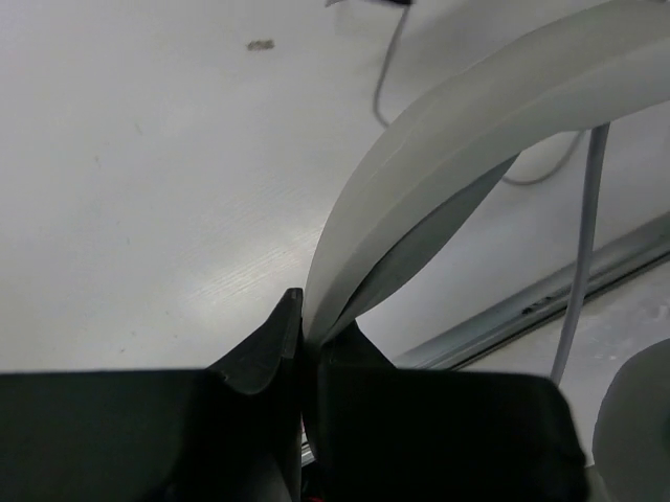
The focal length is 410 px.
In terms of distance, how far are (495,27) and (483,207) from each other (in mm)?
194

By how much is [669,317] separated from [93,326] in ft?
2.116

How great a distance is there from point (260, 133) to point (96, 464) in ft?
1.542

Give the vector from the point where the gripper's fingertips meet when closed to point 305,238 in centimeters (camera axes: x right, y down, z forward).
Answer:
(-2.8, -3.5, 31.8)

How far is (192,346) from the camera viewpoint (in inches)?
19.05

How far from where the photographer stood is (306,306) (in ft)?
0.343

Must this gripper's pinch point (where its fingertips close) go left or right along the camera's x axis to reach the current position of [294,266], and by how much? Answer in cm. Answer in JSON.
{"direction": "left", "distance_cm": 4.0}

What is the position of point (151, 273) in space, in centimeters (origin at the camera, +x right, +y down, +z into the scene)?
(-21.8, 2.2, 48.6)

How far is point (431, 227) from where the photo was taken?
0.092 m

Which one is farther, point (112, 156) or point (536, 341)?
point (112, 156)

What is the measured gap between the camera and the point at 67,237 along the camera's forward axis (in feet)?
1.626

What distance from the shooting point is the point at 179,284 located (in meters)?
0.483

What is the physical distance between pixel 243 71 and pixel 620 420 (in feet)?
1.531

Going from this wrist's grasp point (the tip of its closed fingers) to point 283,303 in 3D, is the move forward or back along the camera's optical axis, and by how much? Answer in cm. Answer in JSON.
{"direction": "back", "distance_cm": 2.3}

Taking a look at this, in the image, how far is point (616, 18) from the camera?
72mm

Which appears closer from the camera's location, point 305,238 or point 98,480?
point 98,480

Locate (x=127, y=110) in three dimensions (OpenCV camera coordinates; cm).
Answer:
(-24.7, -17.2, 48.4)

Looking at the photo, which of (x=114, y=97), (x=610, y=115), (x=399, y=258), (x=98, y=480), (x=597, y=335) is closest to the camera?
(x=98, y=480)

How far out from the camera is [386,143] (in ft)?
0.317

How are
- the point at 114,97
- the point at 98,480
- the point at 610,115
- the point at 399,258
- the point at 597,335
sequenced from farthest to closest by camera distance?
1. the point at 114,97
2. the point at 597,335
3. the point at 399,258
4. the point at 610,115
5. the point at 98,480

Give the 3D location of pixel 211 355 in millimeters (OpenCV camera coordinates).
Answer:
(-144, 118, 482)

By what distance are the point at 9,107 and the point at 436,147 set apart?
0.613 meters

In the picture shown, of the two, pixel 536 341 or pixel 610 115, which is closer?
pixel 610 115

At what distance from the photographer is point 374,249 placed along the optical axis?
3.38 inches

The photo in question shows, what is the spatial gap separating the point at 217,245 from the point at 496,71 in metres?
0.432

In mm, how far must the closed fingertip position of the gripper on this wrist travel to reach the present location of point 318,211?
322

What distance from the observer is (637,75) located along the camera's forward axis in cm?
6.6
